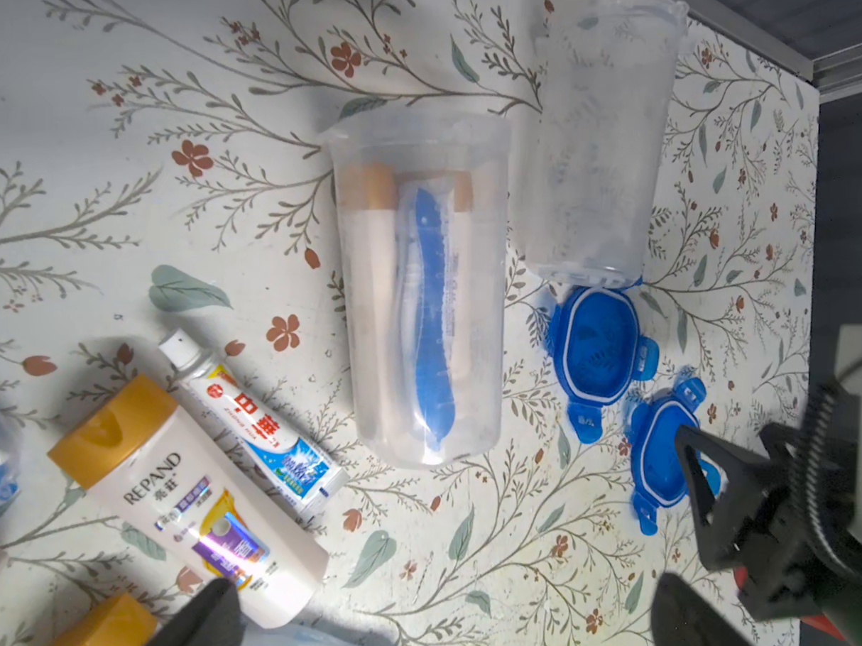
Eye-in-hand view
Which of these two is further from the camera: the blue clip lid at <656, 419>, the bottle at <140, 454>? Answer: the blue clip lid
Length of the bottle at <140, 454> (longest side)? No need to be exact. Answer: 12 cm
